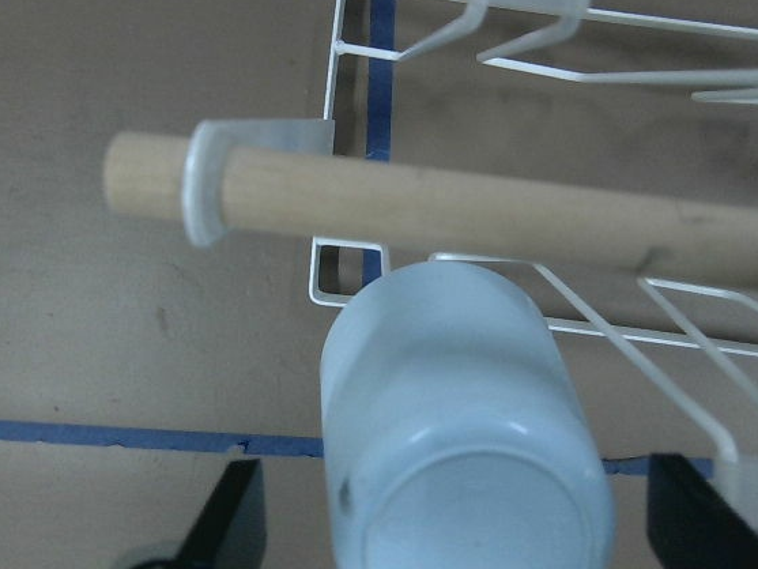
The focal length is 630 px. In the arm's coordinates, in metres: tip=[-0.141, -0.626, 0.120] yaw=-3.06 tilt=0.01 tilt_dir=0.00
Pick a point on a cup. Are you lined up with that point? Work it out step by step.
Cup: at (463, 445)
Going straight down, the gripper lands at: (450, 470)
Offset right in the image ≈ 0.000 m
Offset up in the image ≈ 0.024 m
Image right, in the arm's axes = (cos(yaw), sin(yaw)) = (cos(-3.06), sin(-3.06)) = (-0.997, -0.082)
Image up, in the arm's axes = (-sin(yaw), cos(yaw)) = (0.082, -0.997)
Move = offset right × image right + offset up × image up = 0.000 × (-0.997, -0.082) + 0.024 × (0.082, -0.997) = (0.002, -0.024) m
Goal = tip + move = (-0.141, -0.626) + (0.002, -0.024) = (-0.139, -0.650) m
Length of the move = √(0.002² + (-0.024)²) = 0.024 m
Lined up (within 0.02 m)? 0.024 ≥ 0.02, so no
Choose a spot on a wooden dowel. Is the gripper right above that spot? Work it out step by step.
Wooden dowel: at (509, 208)
Going straight down, the gripper lands at: (450, 470)
Offset right in the image ≈ 0.007 m
Offset up in the image ≈ 0.070 m
Image right, in the arm's axes = (cos(yaw), sin(yaw)) = (cos(-3.06), sin(-3.06)) = (-0.997, -0.082)
Image up, in the arm's axes = (-sin(yaw), cos(yaw)) = (0.082, -0.997)
Move = offset right × image right + offset up × image up = 0.007 × (-0.997, -0.082) + 0.070 × (0.082, -0.997) = (-0.001, -0.070) m
Goal = tip + move = (-0.141, -0.626) + (-0.001, -0.070) = (-0.142, -0.696) m
Length of the move = √((-0.001)² + (-0.070)²) = 0.070 m
Lined up (within 0.02 m)? 0.070 ≥ 0.02, so no
